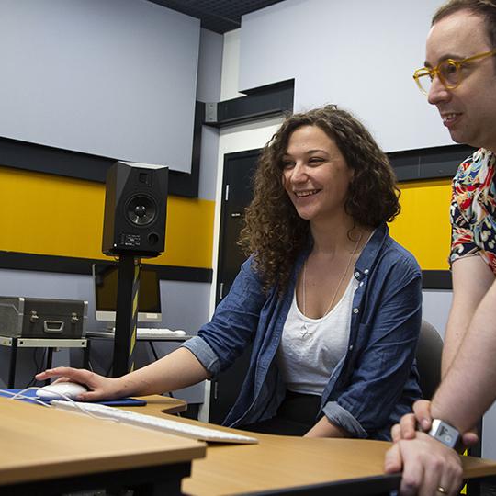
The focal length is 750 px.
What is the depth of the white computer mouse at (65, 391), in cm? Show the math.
Opposite edges: (36, 390), (87, 391)
Real span ~ 10.7 cm
Span in pixels = sqrt((87 - 36)**2 + (391 - 390)**2) = 51 px
Distance = focal length * real span / span in pixels = 750 * 10.7 / 51 = 157.4 cm
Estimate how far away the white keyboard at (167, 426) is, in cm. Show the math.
Opposite edges: (54, 401), (251, 444)
Real span ~ 32.5 cm
Span in pixels = sqrt((251 - 54)**2 + (444 - 401)**2) = 202 px
Distance = focal length * real span / span in pixels = 750 * 32.5 / 202 = 120.7 cm
